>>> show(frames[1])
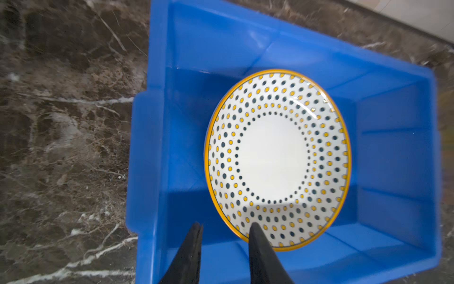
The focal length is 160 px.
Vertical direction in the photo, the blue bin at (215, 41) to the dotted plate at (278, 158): down.
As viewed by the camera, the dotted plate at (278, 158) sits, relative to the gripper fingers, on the right.
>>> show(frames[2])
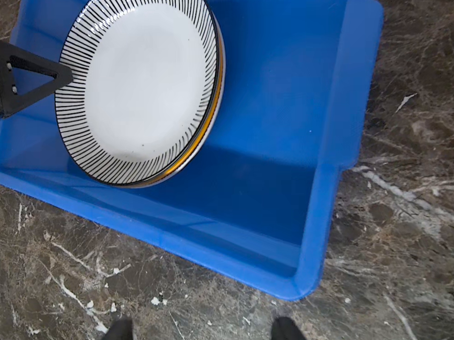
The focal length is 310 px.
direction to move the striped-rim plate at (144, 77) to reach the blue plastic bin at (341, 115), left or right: right
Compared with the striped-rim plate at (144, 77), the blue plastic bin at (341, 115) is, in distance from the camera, closer.
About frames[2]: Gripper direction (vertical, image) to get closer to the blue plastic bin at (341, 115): up.
